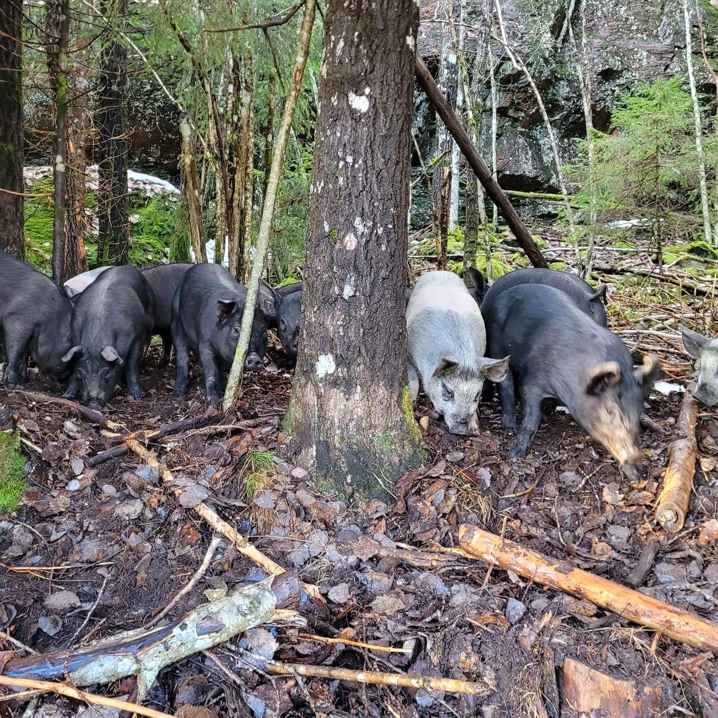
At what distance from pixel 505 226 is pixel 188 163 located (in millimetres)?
9310

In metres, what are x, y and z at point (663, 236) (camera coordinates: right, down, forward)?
(5.06, -2.03, 10.57)

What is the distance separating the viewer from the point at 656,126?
27.0ft

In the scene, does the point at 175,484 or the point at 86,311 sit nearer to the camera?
the point at 175,484

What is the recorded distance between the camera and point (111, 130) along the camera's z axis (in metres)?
9.85

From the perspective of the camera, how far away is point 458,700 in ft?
9.57

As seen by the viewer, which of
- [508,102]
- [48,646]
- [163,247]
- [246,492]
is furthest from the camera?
[508,102]

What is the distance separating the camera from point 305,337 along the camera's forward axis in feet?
13.8

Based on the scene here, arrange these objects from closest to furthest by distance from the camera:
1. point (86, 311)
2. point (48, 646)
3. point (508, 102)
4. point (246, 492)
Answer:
point (48, 646)
point (246, 492)
point (86, 311)
point (508, 102)

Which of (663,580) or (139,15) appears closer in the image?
(663,580)

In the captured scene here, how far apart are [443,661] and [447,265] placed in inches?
239

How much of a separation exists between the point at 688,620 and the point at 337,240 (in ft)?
8.96

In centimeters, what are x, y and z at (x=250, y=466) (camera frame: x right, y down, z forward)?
(-71, 69, 411)

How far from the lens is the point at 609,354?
4.80m

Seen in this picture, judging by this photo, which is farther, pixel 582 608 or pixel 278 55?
pixel 278 55

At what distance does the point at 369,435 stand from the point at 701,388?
3.15 meters

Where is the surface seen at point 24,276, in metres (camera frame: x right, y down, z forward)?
(-3.31, -0.81, 6.22)

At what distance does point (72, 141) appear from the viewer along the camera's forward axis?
8.49 metres

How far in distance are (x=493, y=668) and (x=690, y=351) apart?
3986 millimetres

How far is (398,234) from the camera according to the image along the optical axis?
158 inches

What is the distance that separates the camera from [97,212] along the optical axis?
9796 mm

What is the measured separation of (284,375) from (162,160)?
34.4 ft

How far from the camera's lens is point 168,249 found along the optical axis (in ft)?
39.8
